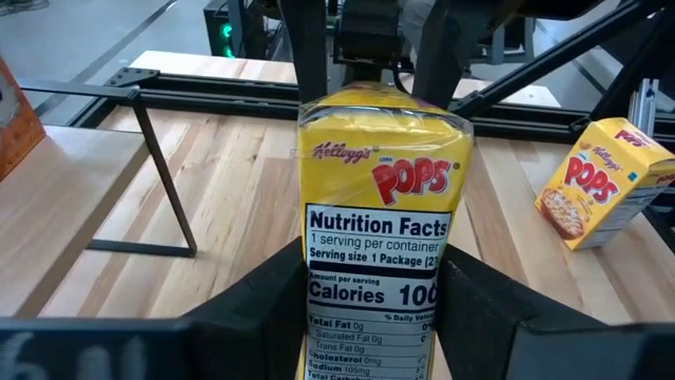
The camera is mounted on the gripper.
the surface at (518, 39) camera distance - 1.674m.
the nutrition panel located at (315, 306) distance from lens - 0.090m.
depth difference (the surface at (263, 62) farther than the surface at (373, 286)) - 0.544m.
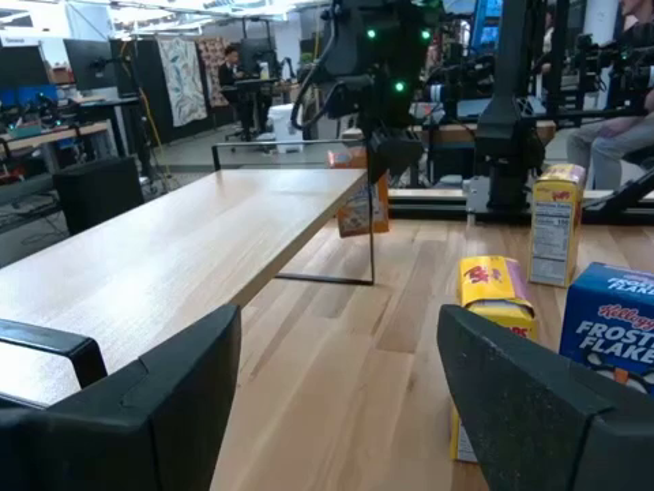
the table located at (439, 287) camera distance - 0.541m.
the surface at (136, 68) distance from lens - 4.544m.
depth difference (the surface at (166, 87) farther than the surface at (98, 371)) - 4.491m.
